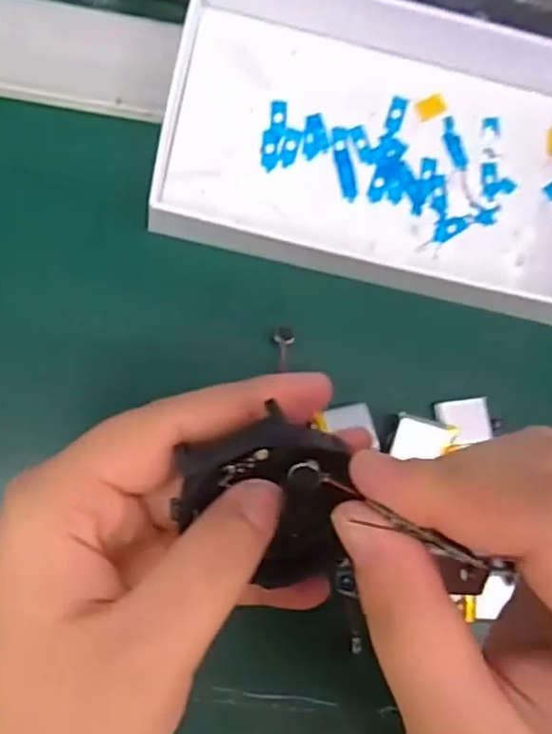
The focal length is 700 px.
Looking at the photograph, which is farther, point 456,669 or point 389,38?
point 389,38

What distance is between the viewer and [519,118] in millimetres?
318

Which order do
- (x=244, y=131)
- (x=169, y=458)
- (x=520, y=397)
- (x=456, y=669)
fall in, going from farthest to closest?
(x=520, y=397), (x=244, y=131), (x=169, y=458), (x=456, y=669)

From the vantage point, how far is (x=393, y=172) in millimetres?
305

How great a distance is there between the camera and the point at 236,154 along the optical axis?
292 millimetres

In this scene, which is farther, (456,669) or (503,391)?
(503,391)

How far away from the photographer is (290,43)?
0.994ft

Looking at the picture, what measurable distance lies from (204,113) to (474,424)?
0.164 meters

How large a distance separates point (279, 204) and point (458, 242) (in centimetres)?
7.6

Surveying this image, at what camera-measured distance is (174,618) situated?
0.148 meters

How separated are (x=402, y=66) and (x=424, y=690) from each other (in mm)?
252

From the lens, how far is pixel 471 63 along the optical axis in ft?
1.030

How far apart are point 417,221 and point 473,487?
7.14 inches

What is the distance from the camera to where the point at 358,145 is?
30.3cm

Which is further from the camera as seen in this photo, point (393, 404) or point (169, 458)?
point (393, 404)

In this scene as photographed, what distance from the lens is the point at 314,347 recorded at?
36.5cm

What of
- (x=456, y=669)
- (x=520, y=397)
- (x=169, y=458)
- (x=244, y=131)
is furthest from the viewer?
(x=520, y=397)

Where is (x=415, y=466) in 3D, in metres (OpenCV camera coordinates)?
(0.029, 0.022, 0.149)

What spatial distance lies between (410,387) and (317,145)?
129mm

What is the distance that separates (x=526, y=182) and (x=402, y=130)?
56 mm

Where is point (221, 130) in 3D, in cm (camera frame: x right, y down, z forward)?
(-2.4, -9.3, 29.3)

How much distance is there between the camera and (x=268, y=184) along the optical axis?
0.292 metres

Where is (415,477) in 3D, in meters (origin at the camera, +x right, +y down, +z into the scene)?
(0.028, 0.023, 0.146)
